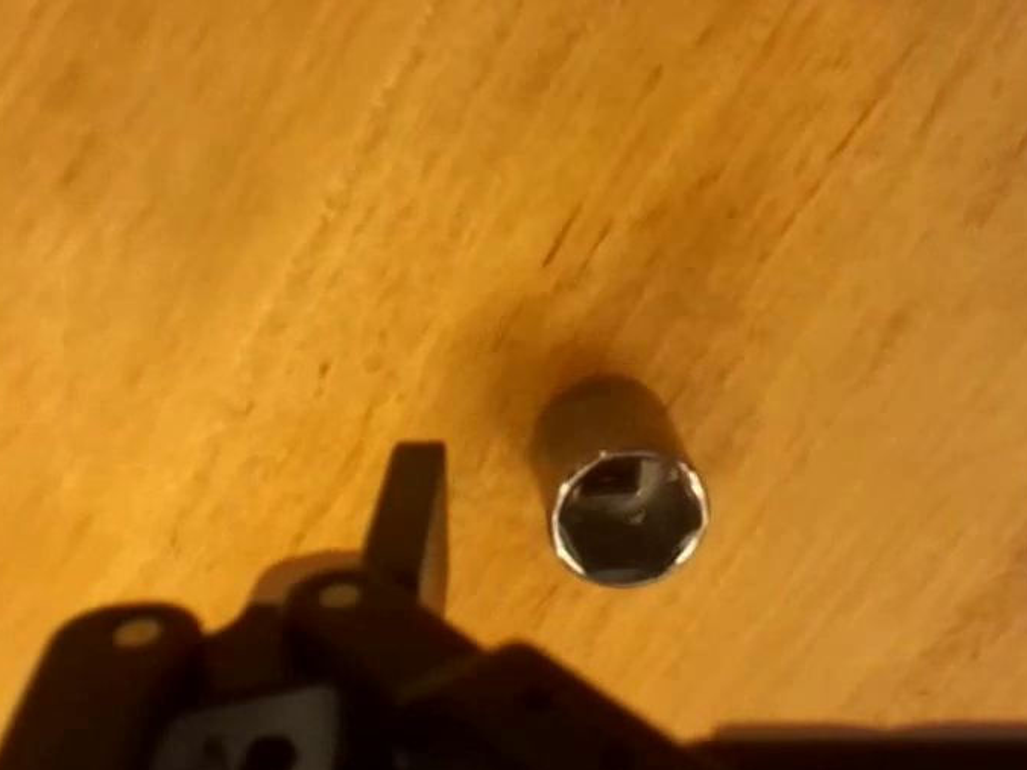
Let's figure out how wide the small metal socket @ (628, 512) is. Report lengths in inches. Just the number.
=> 1.0
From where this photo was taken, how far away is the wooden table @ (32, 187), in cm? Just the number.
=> 17.7
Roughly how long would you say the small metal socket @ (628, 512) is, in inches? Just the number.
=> 1.4
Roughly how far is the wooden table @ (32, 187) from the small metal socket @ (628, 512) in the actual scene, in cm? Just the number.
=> 10.9
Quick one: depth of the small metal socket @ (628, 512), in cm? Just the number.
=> 18.5
